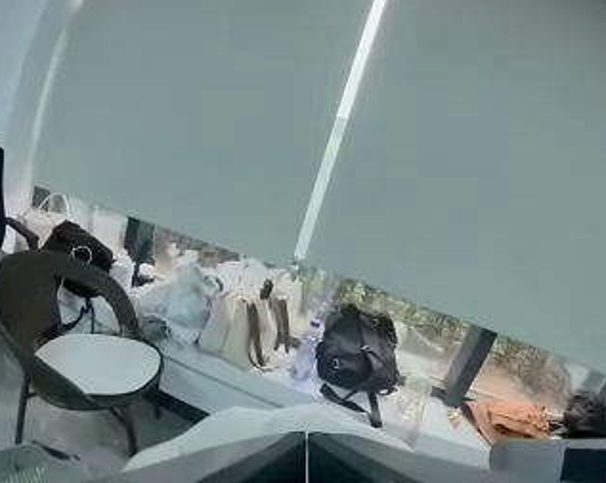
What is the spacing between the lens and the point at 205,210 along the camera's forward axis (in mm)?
1151

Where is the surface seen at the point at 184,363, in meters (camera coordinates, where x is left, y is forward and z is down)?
(0.462, 0.995, 0.461)

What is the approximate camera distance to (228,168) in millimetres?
1125

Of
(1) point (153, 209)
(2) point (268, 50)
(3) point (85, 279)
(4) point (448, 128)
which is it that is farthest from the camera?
(1) point (153, 209)

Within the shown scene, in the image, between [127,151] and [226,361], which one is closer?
[226,361]

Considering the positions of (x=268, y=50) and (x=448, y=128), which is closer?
(x=448, y=128)

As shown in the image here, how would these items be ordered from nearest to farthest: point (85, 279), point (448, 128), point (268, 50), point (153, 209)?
point (85, 279) → point (448, 128) → point (268, 50) → point (153, 209)

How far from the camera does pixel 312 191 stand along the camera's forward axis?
3.510ft

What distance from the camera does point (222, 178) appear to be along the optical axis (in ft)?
3.71

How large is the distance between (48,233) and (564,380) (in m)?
2.75

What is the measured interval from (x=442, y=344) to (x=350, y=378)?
67.8 centimetres

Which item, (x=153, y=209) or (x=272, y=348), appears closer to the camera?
(x=272, y=348)

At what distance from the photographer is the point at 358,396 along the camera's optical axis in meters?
0.97

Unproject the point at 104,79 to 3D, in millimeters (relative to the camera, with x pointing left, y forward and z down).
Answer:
(976, 1239, -857)

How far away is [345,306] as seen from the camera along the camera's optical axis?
3.808ft

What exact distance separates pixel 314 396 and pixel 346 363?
0.576 ft

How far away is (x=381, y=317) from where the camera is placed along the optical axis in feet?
3.75

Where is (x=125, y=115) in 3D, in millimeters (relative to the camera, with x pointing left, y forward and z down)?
(815, 1215, -617)

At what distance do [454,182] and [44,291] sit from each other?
1.42 meters

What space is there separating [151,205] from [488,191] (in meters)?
1.34

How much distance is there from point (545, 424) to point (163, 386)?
5.348 ft

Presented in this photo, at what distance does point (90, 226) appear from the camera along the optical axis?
1.52 m

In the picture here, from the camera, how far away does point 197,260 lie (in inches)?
64.70
